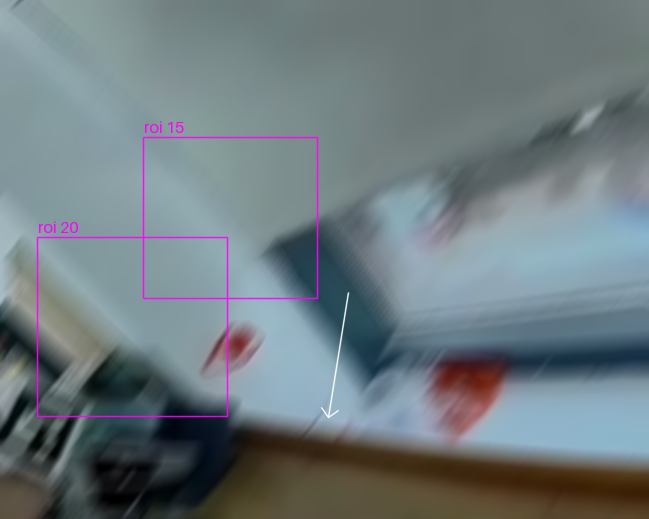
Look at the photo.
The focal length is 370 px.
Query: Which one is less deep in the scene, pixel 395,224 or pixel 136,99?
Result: That would be pixel 136,99.
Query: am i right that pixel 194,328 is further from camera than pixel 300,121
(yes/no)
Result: Yes.
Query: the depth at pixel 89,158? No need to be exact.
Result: Close to 43 centimetres.
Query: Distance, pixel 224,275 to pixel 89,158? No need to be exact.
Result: Close to 26 centimetres.
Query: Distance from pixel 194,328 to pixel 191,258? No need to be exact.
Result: About 10 centimetres, straight-line.
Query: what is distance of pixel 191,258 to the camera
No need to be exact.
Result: Depth: 51 centimetres.
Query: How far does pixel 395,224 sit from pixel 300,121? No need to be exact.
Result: Around 50 centimetres, point to point.
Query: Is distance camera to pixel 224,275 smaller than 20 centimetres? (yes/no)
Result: No.
